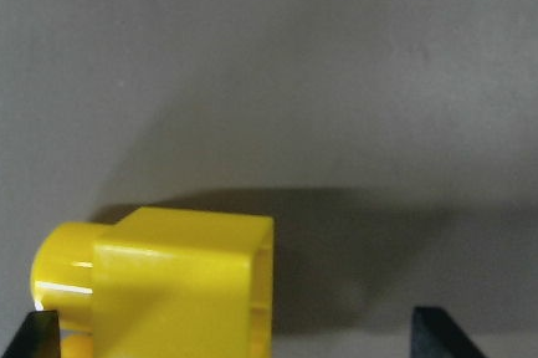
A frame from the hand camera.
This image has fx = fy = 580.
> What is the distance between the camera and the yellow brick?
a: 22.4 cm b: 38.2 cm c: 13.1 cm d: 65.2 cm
c
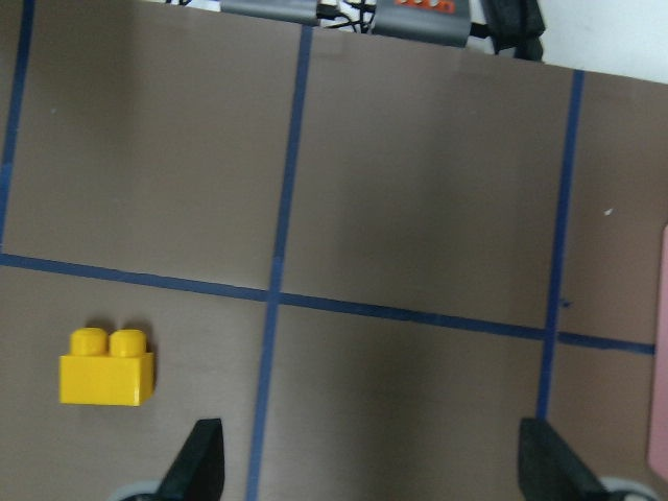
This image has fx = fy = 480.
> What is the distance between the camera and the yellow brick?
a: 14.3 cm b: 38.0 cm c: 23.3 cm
b
